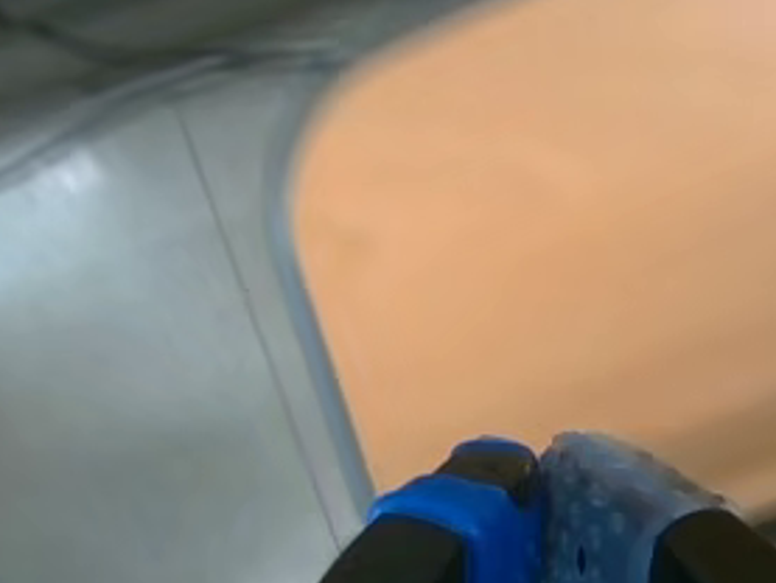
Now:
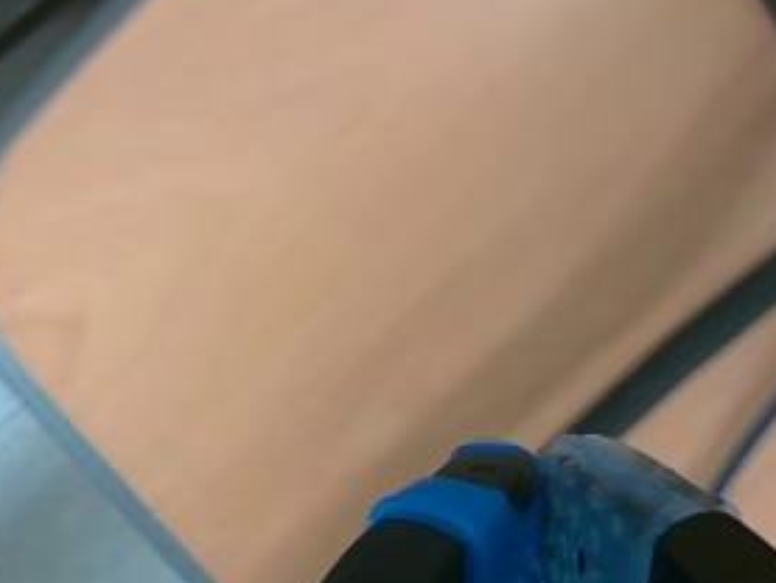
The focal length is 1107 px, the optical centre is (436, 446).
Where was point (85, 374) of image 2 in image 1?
[349, 291]
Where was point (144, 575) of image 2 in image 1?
[195, 452]
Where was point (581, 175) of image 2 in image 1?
out of view
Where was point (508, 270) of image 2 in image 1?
[767, 347]
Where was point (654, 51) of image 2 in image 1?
out of view
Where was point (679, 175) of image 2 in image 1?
out of view
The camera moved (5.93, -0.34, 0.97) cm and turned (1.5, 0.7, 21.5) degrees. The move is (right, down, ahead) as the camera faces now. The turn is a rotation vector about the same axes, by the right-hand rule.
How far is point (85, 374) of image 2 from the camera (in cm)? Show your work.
Same point in image 1: (349, 291)
Lens distortion: small
Corrected for the turn = (349, 291) rotated by (-1.5, -0.7, -21.5) degrees = (291, 365)
Parallax in x = 291 − 85 = 206 px
Pixels from centre = 291 − 436 = -145 px
Depth = (focal length × move right − pixels from centre × move ahead) / parallax = (1107 × 5.93 − (-145) × 0.97) / 206 = (6564.51 − (-140.65)) / 206 = 6705.16 / 206 = 32.5 cm
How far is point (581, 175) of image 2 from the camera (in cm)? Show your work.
Same point in image 1: out of view, so can't triangulate
Estimated depth ≈ 32.5 cm
